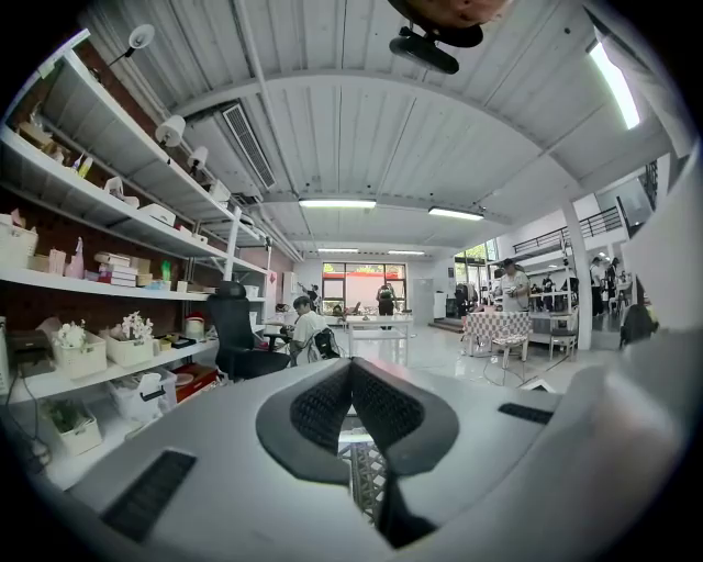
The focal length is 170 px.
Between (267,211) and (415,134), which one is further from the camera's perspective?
(267,211)

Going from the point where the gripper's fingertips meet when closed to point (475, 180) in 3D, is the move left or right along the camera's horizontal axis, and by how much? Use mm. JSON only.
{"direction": "right", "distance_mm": 2094}

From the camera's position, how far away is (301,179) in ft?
7.931

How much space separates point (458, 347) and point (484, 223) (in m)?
3.116

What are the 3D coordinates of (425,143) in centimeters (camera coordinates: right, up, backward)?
(96.9, 174.1, -165.1)

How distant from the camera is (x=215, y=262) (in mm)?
1525

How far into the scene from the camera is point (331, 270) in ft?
17.382

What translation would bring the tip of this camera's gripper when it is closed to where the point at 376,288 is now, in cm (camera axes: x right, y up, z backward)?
(84.2, -23.6, -515.9)

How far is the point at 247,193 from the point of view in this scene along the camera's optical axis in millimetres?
2173

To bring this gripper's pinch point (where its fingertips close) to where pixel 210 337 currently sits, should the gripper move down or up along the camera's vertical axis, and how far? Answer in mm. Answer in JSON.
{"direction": "down", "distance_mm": 522}

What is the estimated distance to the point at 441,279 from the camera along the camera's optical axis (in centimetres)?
521.1

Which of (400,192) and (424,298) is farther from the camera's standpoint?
(424,298)

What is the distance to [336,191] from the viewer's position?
2.775 metres

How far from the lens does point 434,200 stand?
2888 mm

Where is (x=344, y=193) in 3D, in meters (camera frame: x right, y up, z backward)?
(-0.099, 1.568, -2.829)

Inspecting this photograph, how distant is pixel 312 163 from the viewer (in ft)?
6.822

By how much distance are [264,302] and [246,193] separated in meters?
1.756

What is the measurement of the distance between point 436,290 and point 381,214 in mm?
3303

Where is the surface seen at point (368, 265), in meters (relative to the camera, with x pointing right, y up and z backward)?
(0.604, 0.456, -5.293)

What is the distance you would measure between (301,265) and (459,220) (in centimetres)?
479.9

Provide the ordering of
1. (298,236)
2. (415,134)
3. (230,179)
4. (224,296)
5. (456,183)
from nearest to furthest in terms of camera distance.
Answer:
(224,296) < (415,134) < (230,179) < (456,183) < (298,236)

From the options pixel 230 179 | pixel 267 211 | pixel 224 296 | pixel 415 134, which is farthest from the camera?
pixel 267 211

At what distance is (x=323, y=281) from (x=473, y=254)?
520.3cm

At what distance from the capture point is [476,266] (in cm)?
486.0

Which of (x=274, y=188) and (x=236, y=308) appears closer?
(x=236, y=308)

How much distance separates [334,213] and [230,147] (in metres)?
2.446

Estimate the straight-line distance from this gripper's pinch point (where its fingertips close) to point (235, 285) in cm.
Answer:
183.3
